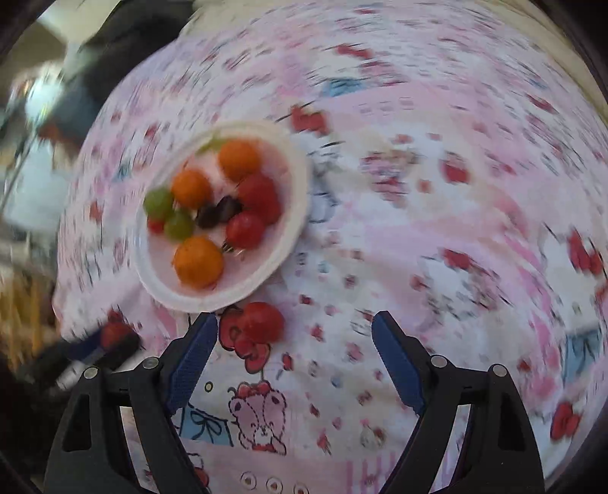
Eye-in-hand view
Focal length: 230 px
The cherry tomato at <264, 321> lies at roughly 154 millimetres from the camera.
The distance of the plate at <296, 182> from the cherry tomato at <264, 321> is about 110 millimetres.
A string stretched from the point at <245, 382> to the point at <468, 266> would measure 181 millimetres.
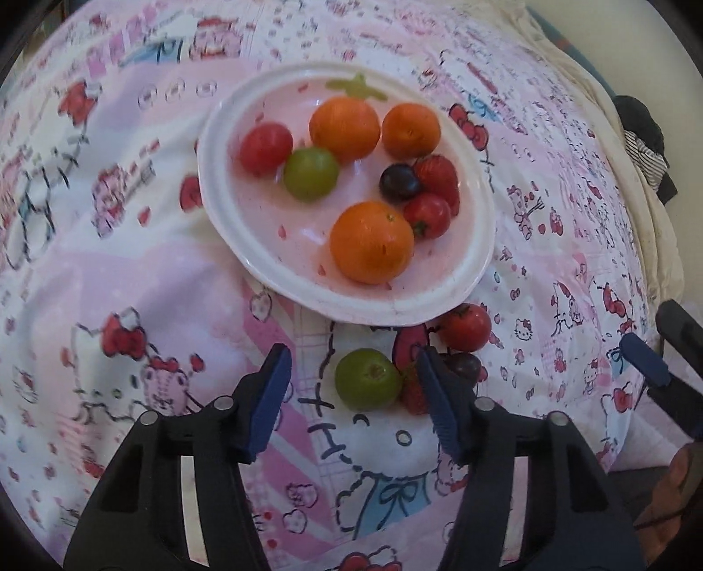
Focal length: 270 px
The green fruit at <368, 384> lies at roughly 116 millimetres from the camera.
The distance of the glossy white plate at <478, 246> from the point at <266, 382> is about 155 millimetres.
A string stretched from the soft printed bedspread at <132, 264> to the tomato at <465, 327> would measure 179 millimetres.
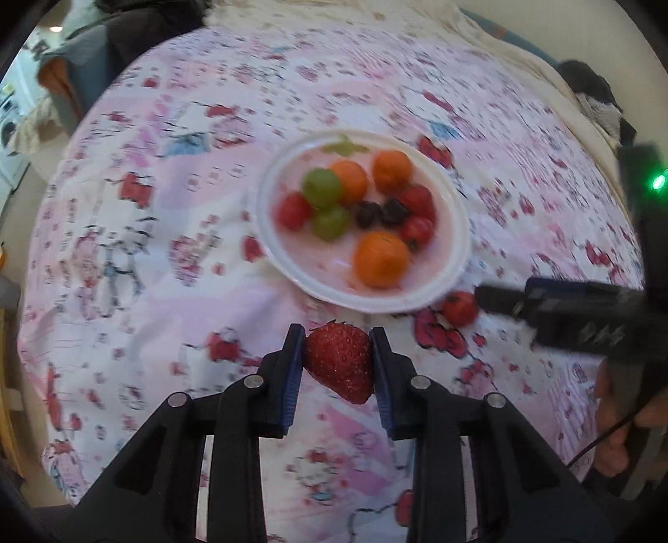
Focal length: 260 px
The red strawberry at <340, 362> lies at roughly 103 millimetres from the camera.
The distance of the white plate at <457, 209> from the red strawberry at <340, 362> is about 200 millimetres.
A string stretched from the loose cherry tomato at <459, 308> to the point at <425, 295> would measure 31 millimetres.
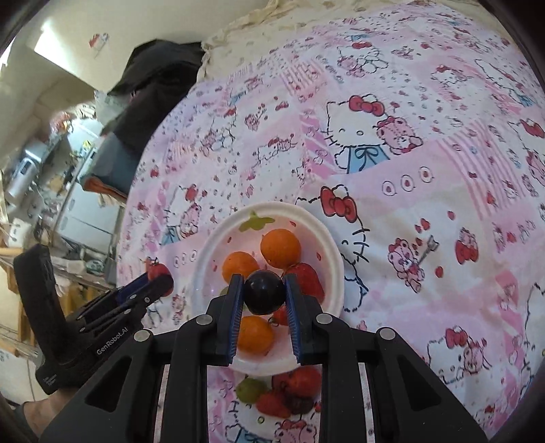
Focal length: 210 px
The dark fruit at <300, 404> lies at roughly 144 millimetres from the camera.
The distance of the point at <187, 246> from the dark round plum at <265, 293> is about 240 millimetres.
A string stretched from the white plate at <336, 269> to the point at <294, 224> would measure 73 millimetres.
